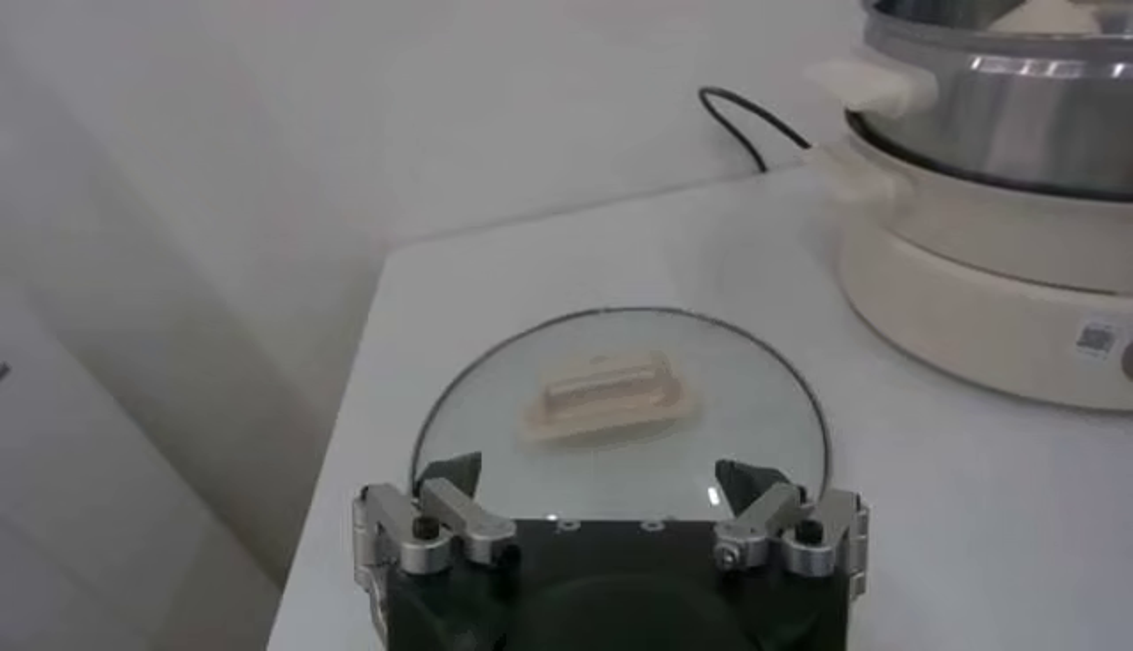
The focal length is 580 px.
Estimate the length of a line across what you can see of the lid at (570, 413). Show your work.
Physical size: about 28.3 cm
Endpoints: (431, 413), (820, 413)
Size in pixels = 820 - 431 = 389 px
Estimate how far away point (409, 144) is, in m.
0.621
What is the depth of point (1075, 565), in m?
0.294
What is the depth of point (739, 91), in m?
0.632
